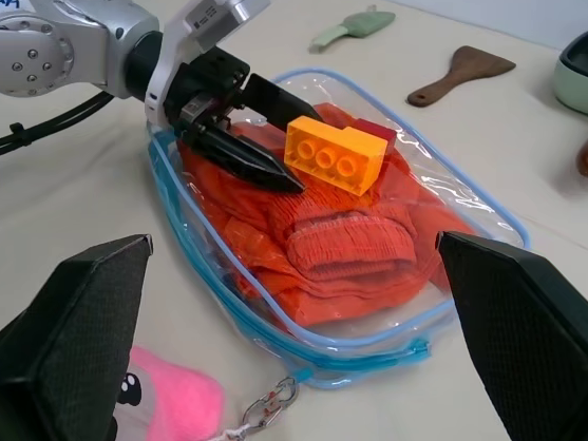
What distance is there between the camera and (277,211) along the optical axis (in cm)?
25.2

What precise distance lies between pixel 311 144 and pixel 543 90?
38.4 cm

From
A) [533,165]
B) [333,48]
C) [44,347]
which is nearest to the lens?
[44,347]

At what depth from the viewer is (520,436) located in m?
0.071

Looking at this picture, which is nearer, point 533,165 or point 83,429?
point 83,429

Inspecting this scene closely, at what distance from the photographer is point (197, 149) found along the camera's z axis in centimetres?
25.6

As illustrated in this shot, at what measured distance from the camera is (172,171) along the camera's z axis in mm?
286

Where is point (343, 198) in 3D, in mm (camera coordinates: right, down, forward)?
(31, -14, 264)

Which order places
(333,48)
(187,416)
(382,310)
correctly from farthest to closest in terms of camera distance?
(333,48) > (382,310) > (187,416)

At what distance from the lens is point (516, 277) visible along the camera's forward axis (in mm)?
72

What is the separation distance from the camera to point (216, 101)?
254 mm

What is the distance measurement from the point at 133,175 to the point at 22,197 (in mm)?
90

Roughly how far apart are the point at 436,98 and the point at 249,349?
1.179 ft

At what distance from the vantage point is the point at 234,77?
0.264 meters

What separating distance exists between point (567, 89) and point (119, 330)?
526mm

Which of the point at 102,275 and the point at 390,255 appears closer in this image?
the point at 102,275

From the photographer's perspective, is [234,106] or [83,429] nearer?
[83,429]

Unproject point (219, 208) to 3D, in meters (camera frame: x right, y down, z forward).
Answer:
(-0.049, -0.008, 0.273)

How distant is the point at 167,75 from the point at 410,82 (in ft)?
1.146

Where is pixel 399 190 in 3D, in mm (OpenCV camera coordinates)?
(72, -21, 286)

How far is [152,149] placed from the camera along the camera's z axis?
303mm

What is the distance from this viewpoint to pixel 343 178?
265mm

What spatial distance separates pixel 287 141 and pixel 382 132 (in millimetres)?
70
